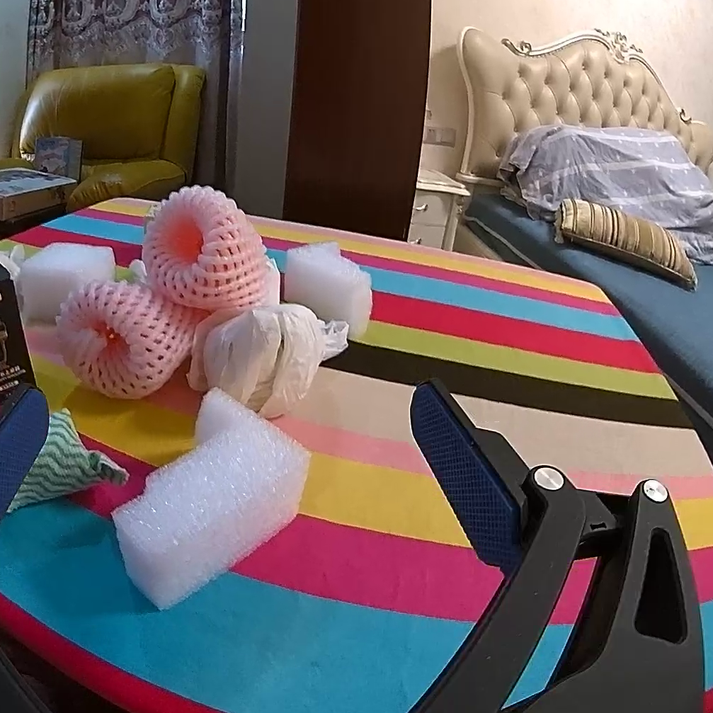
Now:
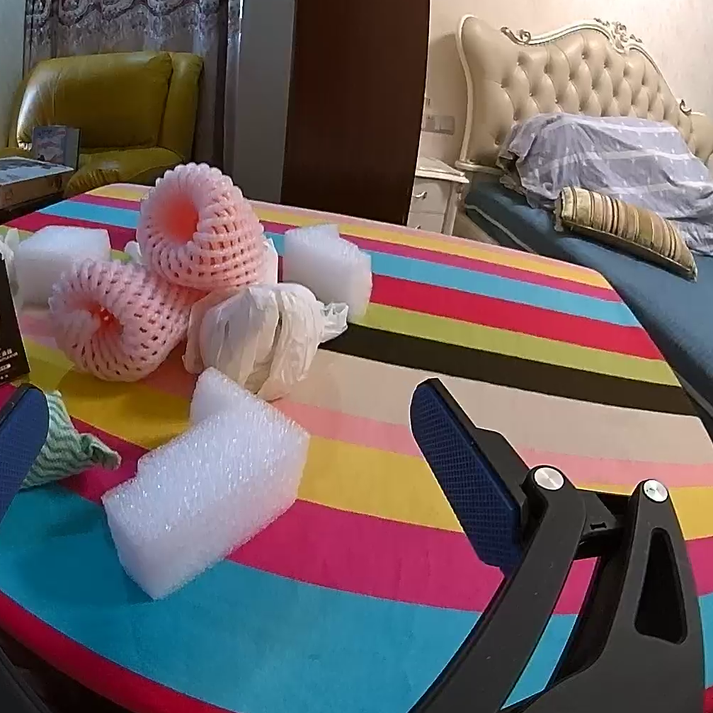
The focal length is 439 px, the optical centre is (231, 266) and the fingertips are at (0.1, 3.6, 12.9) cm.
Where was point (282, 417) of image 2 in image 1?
[283, 436]
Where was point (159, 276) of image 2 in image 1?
[164, 296]
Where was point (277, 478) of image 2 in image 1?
[279, 495]
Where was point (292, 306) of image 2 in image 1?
[293, 328]
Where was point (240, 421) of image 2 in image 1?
[243, 440]
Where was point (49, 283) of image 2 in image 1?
[56, 301]
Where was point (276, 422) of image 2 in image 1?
[278, 441]
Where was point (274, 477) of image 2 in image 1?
[276, 493]
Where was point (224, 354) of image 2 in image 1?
[227, 373]
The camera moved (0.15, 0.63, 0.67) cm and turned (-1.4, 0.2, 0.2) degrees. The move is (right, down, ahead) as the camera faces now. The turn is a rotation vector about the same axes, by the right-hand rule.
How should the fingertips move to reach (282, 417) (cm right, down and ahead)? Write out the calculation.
Same point in image 1: (283, 436)
Lens distortion: small
With the camera's turn undone = (283, 436) rotated by (1.4, -0.2, -0.2) degrees = (282, 424)
Shift in y = 424 - 417 = 7 px, too small to triangulate
Estimated depth ~ 17.2 cm
Right of the camera ~ 2.1 cm
Down from the camera ~ 6.2 cm
Offset = (right, down, depth) - fingertips = (2.1, 6.2, 17.2) - (0.1, 3.6, 12.9) = (2.0, 2.6, 4.3) cm
Between the fingers? no
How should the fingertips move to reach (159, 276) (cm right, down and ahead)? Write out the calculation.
Same point in image 1: (164, 296)
Lens distortion: small
With the camera's turn undone = (164, 296) rotated by (1.4, -0.2, -0.2) degrees = (163, 285)
Shift in y = 285 - 276 = 9 px, too small to triangulate
Estimated depth ~ 26.3 cm
Right of the camera = (x - centre x) * depth / focal length = (159 - 231) * 26.3 / 439 = -4.3 cm
Down from the camera = (y - centre y) * depth / focal length = (276 - 266) * 26.3 / 439 = 0.6 cm
Offset = (right, down, depth) - fingertips = (-4.3, 0.6, 26.3) - (0.1, 3.6, 12.9) = (-4.4, -3.0, 13.4) cm
Between the fingers? no
